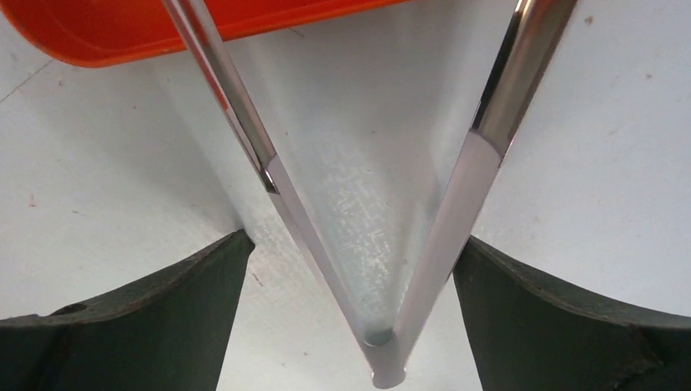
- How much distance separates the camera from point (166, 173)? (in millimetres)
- 131 millimetres
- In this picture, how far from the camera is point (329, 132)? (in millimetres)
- 128 millimetres
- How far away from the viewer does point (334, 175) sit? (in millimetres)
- 138 millimetres
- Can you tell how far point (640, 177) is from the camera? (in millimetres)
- 156 millimetres
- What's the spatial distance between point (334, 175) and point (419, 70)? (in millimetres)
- 48 millimetres
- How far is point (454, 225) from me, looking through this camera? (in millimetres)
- 154 millimetres
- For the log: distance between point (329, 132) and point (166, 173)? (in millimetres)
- 61 millimetres
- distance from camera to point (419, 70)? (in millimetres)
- 119 millimetres
